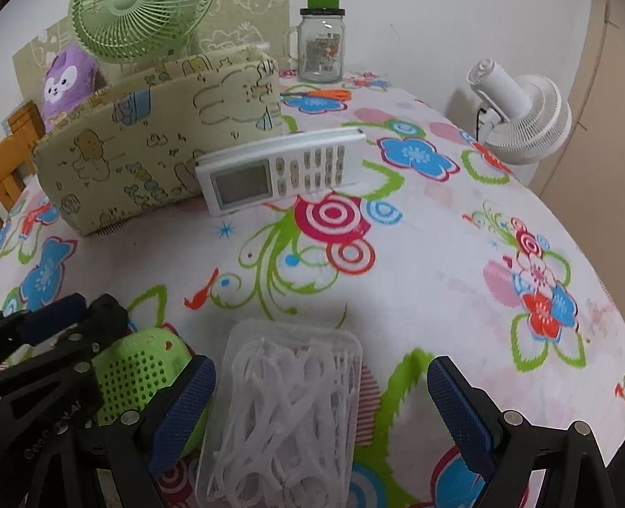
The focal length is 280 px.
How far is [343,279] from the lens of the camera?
158 mm

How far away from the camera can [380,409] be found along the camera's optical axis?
0.11 m

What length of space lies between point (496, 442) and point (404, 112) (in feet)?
1.25

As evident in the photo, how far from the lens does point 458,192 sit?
0.707ft

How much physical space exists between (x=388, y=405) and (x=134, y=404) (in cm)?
12.4

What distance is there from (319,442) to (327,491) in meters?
0.02

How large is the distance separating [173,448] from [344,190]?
195 mm

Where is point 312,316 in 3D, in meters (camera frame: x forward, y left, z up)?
(0.143, 0.000, -0.032)

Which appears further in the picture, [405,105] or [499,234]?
[405,105]

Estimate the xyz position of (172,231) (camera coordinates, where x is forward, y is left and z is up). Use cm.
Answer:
(18.7, 10.3, 1.9)

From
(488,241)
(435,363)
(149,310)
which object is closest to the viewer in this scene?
(435,363)

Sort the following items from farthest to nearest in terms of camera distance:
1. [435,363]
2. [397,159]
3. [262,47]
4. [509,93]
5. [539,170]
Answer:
1. [539,170]
2. [509,93]
3. [262,47]
4. [397,159]
5. [435,363]

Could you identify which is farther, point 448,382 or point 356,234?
point 356,234

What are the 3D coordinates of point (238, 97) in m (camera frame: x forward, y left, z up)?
(0.156, 0.048, 0.102)

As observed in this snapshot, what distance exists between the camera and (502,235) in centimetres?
18.5

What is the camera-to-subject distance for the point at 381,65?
53.2 cm

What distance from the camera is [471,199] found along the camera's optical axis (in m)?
0.21

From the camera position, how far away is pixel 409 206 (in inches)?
7.88

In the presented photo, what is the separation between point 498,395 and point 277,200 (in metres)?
0.19

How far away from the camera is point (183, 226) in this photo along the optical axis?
189mm

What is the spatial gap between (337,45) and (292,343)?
0.45 m

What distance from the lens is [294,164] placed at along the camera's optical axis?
0.18m

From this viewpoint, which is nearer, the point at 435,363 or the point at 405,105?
the point at 435,363
